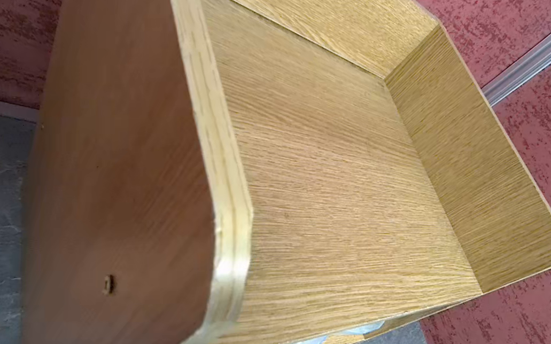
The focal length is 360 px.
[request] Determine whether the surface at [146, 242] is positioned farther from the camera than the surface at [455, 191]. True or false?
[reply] false
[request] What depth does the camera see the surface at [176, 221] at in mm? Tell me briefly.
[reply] The depth at the surface at [176, 221] is 99mm.
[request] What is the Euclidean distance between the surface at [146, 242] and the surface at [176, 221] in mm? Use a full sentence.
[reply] The estimated distance from the surface at [176, 221] to the surface at [146, 242] is 22mm.
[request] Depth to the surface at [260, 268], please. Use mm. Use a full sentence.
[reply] In this image, the depth of the surface at [260, 268] is roughly 180mm.
